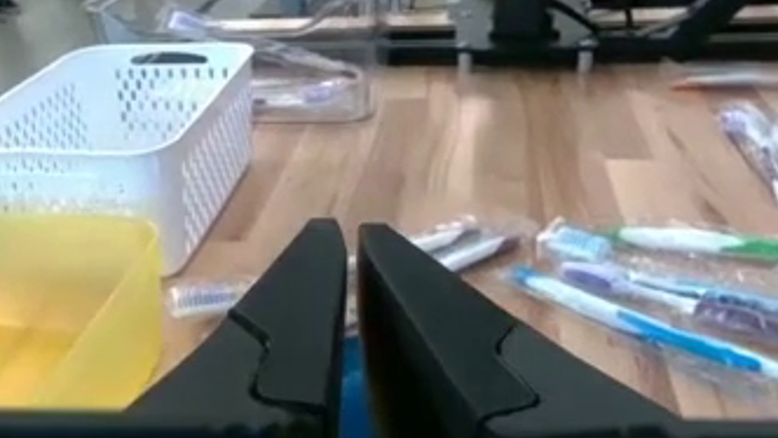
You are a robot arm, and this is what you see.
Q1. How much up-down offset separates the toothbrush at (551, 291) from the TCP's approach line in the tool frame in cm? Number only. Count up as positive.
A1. -15.5

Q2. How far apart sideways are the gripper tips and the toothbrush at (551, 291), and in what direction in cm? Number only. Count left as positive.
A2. -13.1

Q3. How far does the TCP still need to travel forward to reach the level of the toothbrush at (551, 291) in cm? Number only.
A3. 24.9

